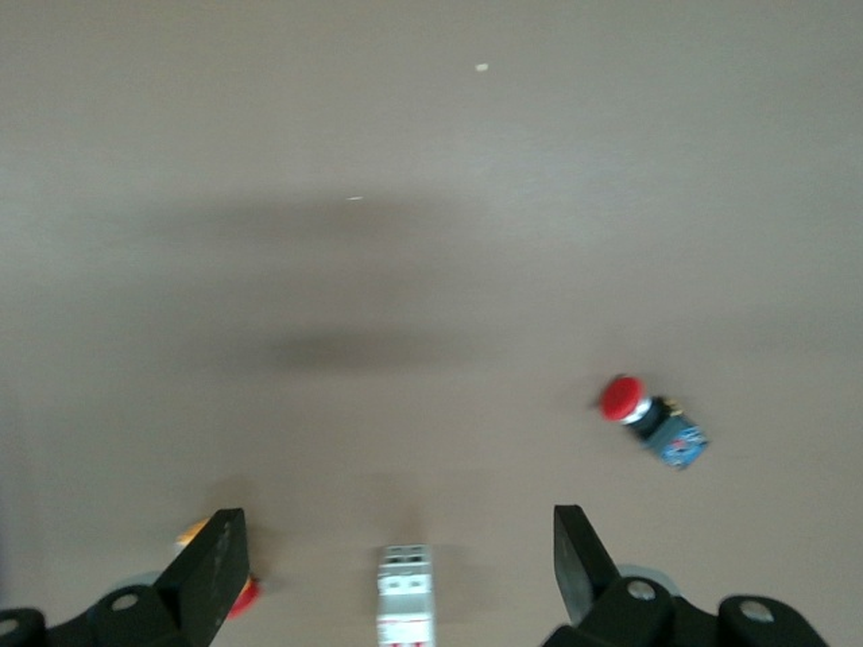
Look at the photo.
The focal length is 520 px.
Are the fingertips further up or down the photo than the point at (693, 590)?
In the photo, the fingertips appear further up.

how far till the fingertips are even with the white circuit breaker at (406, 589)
That'd be 224 mm.

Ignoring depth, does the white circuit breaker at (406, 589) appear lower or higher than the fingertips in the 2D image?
The white circuit breaker at (406, 589) is lower in the 2D image.

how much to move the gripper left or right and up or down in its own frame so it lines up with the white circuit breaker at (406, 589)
Move 9 mm to the left and 174 mm down.

